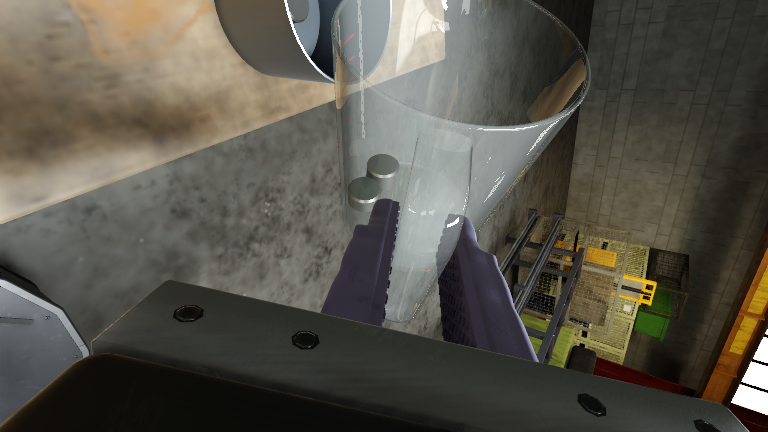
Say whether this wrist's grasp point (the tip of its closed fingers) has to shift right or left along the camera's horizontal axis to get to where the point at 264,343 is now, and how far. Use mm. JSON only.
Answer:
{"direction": "left", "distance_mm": 36}

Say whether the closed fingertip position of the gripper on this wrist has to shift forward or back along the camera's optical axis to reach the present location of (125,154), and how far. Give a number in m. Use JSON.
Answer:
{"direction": "forward", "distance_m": 0.043}

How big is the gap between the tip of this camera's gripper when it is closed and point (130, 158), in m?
0.177

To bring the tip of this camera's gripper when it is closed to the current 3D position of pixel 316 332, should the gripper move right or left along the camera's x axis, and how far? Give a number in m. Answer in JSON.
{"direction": "left", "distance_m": 0.028}

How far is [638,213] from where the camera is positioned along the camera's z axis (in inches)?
286.69

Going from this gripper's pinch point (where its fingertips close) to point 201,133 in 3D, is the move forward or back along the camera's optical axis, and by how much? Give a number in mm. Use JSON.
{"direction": "forward", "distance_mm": 79}

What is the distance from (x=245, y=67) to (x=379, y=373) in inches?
10.80

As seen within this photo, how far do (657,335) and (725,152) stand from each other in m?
3.236

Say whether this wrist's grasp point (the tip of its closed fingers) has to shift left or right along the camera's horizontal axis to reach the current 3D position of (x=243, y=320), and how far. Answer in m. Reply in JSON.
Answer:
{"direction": "left", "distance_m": 0.041}

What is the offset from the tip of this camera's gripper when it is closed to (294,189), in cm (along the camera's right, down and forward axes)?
(-37.9, -11.4, 139.1)

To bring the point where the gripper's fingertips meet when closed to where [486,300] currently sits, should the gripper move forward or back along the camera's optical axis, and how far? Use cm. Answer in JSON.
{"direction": "back", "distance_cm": 7.2}

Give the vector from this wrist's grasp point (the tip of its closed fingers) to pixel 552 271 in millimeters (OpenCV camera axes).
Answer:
(1868, 614, 4165)

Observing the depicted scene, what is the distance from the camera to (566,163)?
22.909 feet

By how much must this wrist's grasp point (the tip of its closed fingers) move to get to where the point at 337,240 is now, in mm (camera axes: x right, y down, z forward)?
(-240, 111, 1689)

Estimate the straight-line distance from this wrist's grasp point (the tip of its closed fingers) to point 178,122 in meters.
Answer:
0.175

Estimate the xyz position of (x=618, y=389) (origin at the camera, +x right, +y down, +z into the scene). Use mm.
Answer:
(43, 32, 72)

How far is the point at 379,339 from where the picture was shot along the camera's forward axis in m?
0.071

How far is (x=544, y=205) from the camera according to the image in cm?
602.3

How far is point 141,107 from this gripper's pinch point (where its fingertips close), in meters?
0.180

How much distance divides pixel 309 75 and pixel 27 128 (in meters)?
0.152
